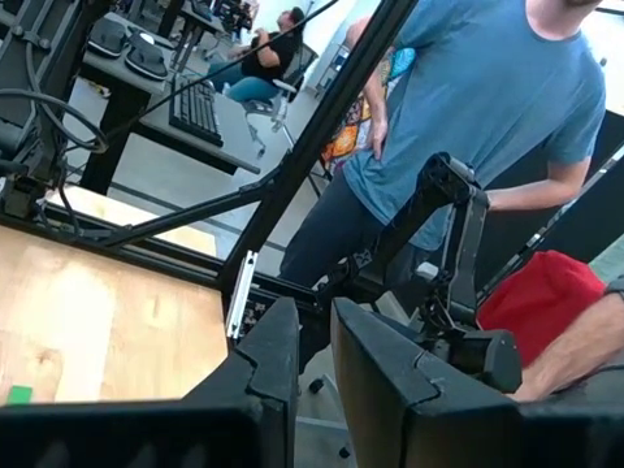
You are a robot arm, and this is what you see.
What depth does the camera see the surface at x=195, y=278 at?
~74.8 cm
which is deeper the surface at x=238, y=135 or the surface at x=601, y=263
The surface at x=601, y=263
Estimate the distance between the camera and the surface at x=299, y=142.
~65.8 cm
Find the real distance, not the image one, between the surface at x=567, y=313 and the surface at x=195, y=278.
~120.1 cm
